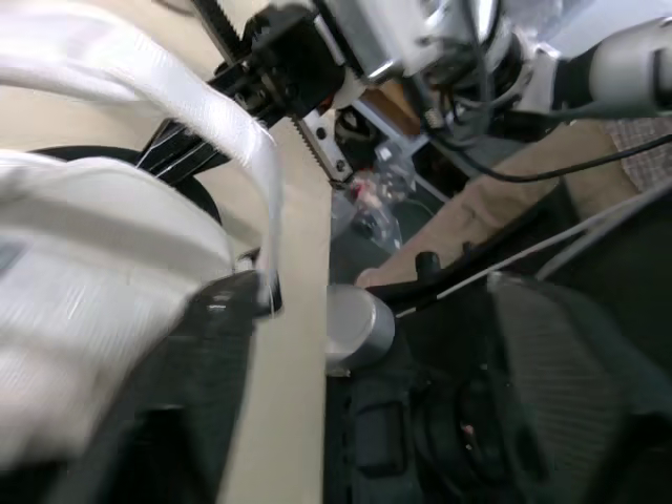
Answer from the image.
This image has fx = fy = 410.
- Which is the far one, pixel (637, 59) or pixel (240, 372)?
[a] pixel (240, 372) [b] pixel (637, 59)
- [b]
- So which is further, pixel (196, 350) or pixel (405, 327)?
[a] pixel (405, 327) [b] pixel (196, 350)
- [a]
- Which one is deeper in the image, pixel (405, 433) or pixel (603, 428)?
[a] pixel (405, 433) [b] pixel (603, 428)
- [a]
